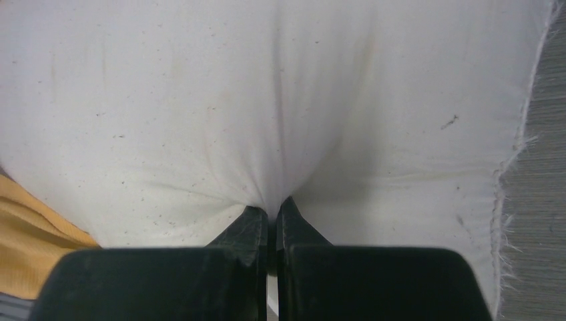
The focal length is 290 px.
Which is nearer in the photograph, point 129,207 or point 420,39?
point 420,39

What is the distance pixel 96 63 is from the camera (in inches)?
7.56

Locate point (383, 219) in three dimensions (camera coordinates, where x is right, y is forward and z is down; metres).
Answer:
(0.066, 0.182, 0.035)

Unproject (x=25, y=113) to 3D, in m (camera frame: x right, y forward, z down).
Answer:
(-0.186, 0.209, -0.037)

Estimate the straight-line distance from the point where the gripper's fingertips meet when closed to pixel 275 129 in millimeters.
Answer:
42

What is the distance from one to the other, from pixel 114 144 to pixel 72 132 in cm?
3.7

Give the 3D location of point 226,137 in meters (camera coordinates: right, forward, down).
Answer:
(-0.031, 0.170, -0.016)

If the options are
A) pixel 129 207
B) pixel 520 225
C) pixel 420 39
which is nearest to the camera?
pixel 420 39

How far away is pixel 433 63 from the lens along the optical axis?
0.169 m

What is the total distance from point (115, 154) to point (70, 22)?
9.7 centimetres

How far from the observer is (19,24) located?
203mm

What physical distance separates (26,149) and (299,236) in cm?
23.7

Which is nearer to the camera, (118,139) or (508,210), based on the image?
(118,139)

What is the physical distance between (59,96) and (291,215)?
0.195m

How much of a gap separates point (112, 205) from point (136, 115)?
0.210 feet

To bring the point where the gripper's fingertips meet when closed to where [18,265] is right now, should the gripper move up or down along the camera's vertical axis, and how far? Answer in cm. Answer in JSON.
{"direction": "down", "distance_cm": 6.4}

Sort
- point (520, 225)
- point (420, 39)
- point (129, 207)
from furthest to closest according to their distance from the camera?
1. point (520, 225)
2. point (129, 207)
3. point (420, 39)

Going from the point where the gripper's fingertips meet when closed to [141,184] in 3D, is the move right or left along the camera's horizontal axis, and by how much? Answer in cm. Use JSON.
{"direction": "left", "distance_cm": 8.6}

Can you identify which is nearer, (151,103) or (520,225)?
(151,103)

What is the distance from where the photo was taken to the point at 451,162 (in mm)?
180

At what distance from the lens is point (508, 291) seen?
0.268 metres

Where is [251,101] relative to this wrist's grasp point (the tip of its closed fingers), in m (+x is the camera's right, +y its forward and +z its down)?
(-0.013, 0.018, -0.054)

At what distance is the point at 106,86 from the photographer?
0.191 metres

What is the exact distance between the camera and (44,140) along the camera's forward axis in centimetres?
20.8

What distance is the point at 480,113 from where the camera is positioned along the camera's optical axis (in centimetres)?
17.7

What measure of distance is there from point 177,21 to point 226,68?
4.7 centimetres

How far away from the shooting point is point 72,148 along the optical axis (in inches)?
7.95
